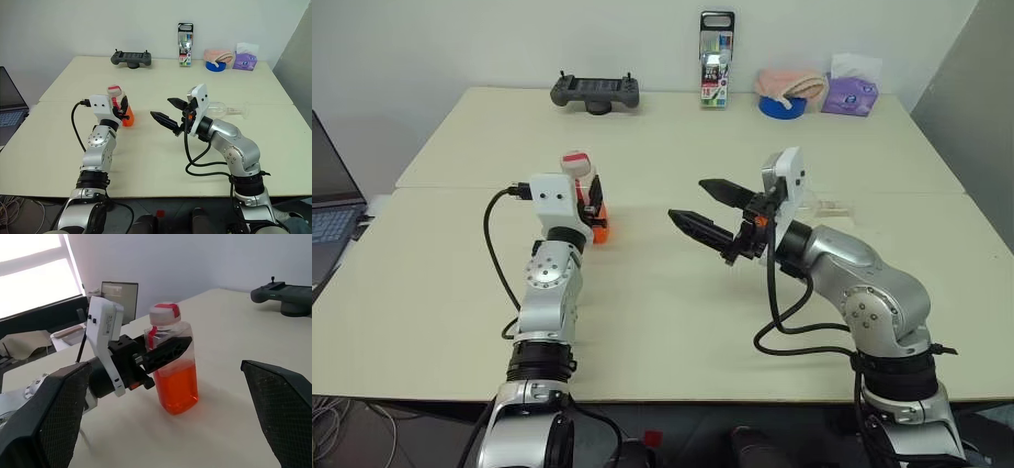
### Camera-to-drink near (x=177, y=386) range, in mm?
311

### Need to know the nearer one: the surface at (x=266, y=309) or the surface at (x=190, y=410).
surface at (x=190, y=410)

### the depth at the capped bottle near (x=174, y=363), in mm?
291

